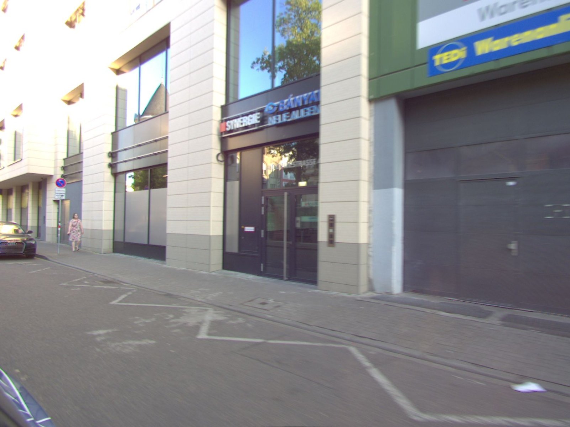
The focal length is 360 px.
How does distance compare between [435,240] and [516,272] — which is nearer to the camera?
[516,272]

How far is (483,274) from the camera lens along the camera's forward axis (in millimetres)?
6244

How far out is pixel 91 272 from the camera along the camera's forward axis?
450 inches

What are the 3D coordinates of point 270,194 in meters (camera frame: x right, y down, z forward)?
(-0.40, -0.50, 9.58)

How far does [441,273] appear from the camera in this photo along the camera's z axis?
682 cm

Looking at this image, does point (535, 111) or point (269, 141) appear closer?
point (535, 111)

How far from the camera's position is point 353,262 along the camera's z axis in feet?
23.8

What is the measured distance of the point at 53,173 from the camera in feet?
69.8

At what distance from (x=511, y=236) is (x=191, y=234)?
28.3 feet

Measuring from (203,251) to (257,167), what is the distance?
304 centimetres

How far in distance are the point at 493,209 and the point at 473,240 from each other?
2.08ft

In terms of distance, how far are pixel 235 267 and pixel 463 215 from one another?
6423 millimetres

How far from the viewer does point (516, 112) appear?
6011mm

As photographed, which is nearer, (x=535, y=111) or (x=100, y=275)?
(x=535, y=111)

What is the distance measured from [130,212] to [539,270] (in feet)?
47.0

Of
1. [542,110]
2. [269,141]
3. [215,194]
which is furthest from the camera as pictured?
[215,194]

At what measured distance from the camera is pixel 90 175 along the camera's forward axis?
1726cm

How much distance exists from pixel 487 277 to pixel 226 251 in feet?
23.5

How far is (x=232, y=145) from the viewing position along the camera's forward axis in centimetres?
1045

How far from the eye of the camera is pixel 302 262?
14456 millimetres

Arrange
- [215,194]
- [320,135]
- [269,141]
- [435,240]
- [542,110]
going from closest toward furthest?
1. [542,110]
2. [435,240]
3. [320,135]
4. [269,141]
5. [215,194]

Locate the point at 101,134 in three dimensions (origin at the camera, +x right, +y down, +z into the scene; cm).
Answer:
(-835, -351, 1650)

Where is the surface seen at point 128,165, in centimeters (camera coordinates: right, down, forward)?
(-659, -196, 1516)
